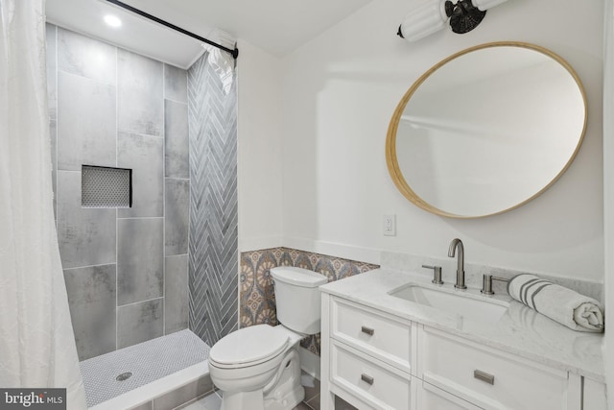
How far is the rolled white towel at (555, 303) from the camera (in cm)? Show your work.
Opposite edges: (507, 282), (603, 323)
Real span ≈ 33.8 cm
Span in pixels = sqrt((603 - 507)^2 + (323 - 282)^2) = 104 px
Focal length ≈ 270 px
Depth = focal length * real span / span in pixels = 270 * 33.8 / 104 = 87.8 cm
